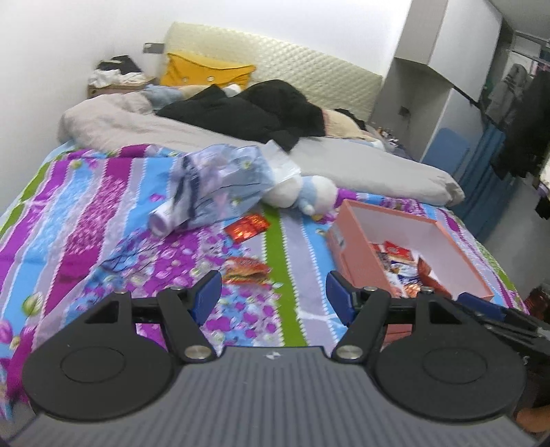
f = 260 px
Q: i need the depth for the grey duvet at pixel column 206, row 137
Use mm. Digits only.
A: 796
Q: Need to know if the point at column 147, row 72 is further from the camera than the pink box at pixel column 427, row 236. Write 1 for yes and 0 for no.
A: 1
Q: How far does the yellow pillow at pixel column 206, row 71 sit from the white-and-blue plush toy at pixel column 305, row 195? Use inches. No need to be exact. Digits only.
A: 57
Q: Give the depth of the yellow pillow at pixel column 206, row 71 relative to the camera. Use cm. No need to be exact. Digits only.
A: 157
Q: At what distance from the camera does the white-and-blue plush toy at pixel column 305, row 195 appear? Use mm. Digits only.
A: 649
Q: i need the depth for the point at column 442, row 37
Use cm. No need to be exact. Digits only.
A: 128
